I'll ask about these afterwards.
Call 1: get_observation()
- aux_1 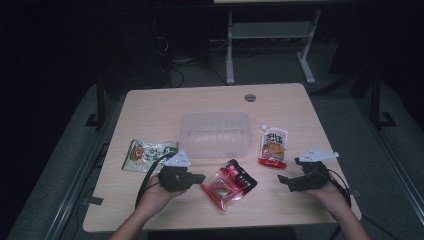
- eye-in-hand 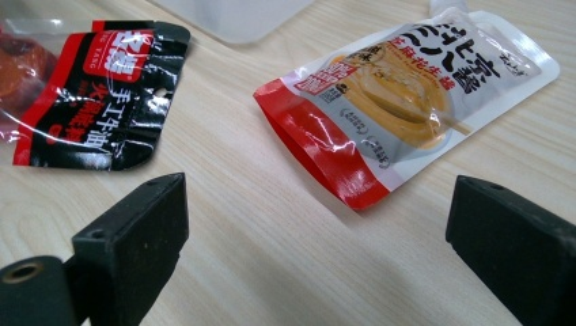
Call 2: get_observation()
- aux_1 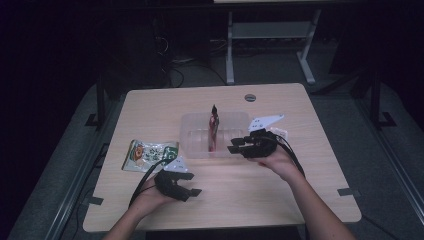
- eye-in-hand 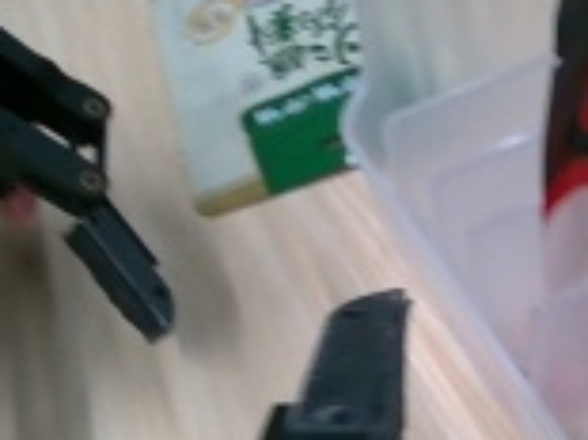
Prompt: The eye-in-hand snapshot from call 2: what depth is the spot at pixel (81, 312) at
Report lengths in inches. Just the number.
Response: 11.7

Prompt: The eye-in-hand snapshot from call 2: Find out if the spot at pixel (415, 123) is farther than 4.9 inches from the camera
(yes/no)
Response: yes

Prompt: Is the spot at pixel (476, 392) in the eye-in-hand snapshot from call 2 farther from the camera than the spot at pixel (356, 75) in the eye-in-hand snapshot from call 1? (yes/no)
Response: yes

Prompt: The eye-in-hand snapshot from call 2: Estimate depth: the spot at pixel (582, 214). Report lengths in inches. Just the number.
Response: 6.7

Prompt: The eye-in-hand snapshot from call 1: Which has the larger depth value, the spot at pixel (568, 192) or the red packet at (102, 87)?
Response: red packet at (102, 87)

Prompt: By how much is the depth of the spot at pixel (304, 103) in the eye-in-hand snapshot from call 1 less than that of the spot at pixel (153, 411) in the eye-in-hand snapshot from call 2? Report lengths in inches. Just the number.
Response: 4.1

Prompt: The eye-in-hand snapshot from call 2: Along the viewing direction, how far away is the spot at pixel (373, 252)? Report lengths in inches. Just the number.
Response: 11.2

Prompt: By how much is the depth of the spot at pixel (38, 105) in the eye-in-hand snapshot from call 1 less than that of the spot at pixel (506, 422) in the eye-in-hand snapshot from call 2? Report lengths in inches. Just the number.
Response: 2.2

